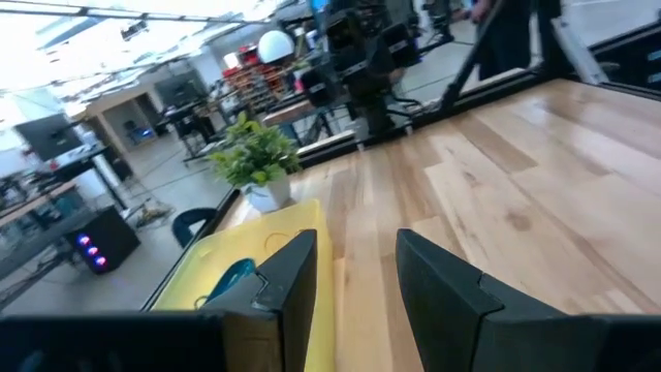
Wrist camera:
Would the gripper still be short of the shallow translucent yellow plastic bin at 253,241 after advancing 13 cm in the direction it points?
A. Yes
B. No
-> A
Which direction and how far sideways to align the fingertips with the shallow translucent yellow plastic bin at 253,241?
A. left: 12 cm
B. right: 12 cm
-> A
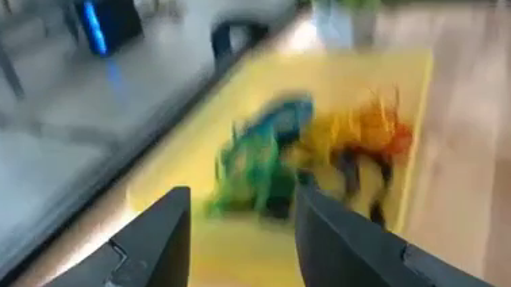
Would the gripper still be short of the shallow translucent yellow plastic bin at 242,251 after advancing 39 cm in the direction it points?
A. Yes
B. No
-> B
